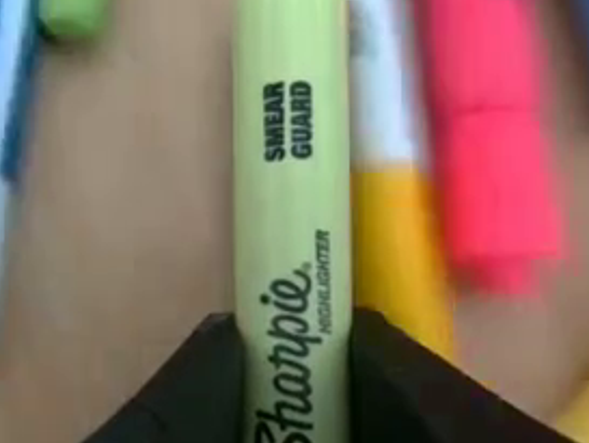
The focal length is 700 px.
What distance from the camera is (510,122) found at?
11.6 cm

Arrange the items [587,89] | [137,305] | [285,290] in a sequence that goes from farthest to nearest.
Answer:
1. [587,89]
2. [137,305]
3. [285,290]

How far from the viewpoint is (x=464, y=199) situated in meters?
0.115

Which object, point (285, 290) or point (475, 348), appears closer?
point (285, 290)

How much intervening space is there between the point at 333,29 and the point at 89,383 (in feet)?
0.221

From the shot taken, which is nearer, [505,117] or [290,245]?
[290,245]

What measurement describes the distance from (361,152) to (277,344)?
0.125 ft

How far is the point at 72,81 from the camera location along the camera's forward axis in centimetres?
11.7

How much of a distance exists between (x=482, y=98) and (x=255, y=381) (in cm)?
5.9

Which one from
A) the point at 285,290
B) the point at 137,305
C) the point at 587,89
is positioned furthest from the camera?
the point at 587,89

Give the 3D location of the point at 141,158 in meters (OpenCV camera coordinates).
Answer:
(-0.026, -0.011, 0.117)

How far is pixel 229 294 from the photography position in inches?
4.61

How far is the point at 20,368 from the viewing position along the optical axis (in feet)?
0.356

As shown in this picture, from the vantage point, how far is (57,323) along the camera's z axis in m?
0.111

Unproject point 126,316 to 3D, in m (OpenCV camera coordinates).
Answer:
(-0.028, 0.016, 0.113)

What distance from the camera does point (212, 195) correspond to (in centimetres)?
11.9

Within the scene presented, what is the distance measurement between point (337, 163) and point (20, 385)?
0.061 m

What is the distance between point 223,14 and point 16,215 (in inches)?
1.99

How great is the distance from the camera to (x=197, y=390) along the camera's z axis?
0.076m

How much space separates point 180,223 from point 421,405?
5.6 centimetres

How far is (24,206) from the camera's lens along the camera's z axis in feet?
0.368

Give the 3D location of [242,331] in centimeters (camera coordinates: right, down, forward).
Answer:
(-0.7, 1.5, 9.5)
